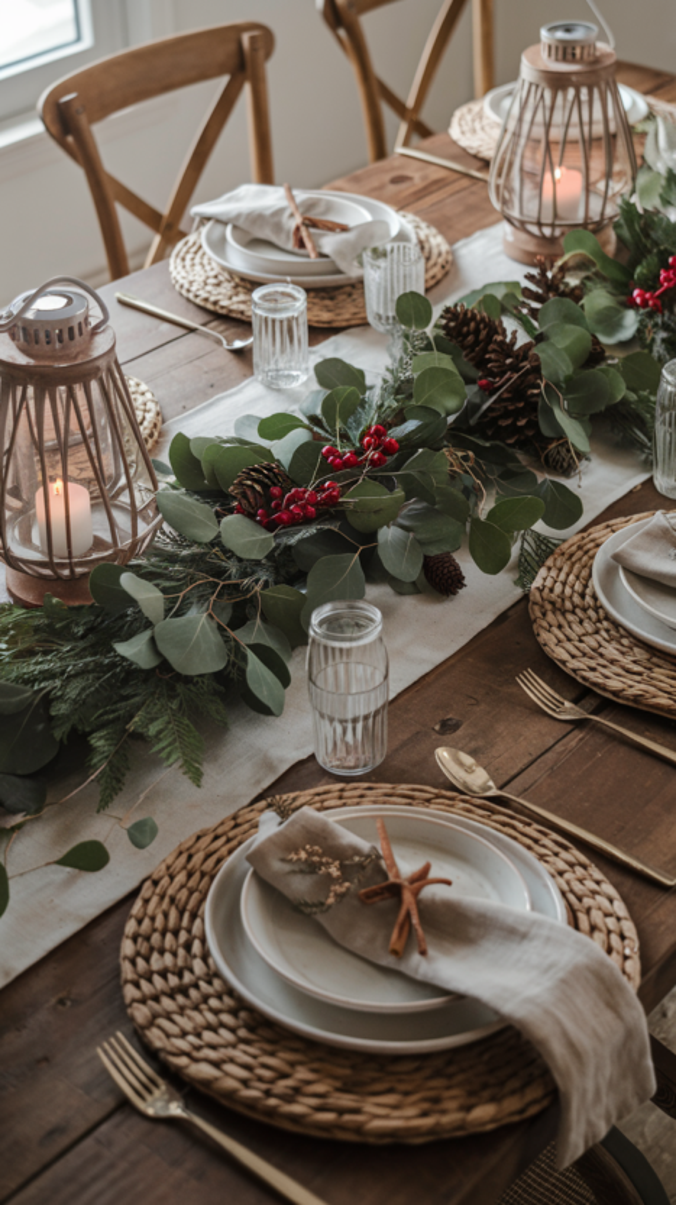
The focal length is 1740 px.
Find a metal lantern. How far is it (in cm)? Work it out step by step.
Position in the image: (562, 144)
Endpoints: (547, 257), (579, 22)
Apparent size = sqrt((579 - 547)^2 + (257 - 22)^2) = 237 px
True size: about 30.2 cm
Distance = focal length * true size / apparent size = 1740 * 30.2 / 237 = 221.7 cm
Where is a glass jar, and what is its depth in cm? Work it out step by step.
Position in the image: (348, 687)
Endpoints: (345, 601), (352, 774)
Apparent size = sqrt((352 - 345)^2 + (774 - 601)^2) = 173 px
True size: about 14.1 cm
Distance = focal length * true size / apparent size = 1740 * 14.1 / 173 = 141.8 cm
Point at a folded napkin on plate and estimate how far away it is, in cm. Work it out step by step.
Position in the image: (487, 971)
Endpoints: (261, 820), (655, 1084)
Apparent size = sqrt((655 - 261)^2 + (1084 - 820)^2) = 474 px
True size: about 31.9 cm
Distance = focal length * true size / apparent size = 1740 * 31.9 / 474 = 117.1 cm
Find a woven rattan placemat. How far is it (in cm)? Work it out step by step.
Position in the image: (326, 1071)
Endpoints: (126, 992), (634, 988)
Apparent size = sqrt((634 - 126)^2 + (992 - 988)^2) = 508 px
True size: about 34.4 cm
Distance = focal length * true size / apparent size = 1740 * 34.4 / 508 = 117.8 cm
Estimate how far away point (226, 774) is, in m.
1.437
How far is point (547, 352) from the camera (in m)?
1.825
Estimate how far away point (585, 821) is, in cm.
137.8
